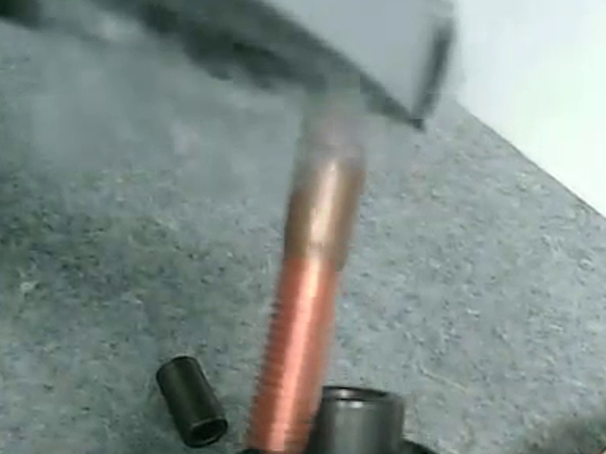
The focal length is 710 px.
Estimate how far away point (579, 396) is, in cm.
37.1
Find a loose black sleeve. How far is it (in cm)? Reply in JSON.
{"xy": [189, 403], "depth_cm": 27.8}
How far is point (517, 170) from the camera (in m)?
0.54
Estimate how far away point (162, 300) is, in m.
0.33
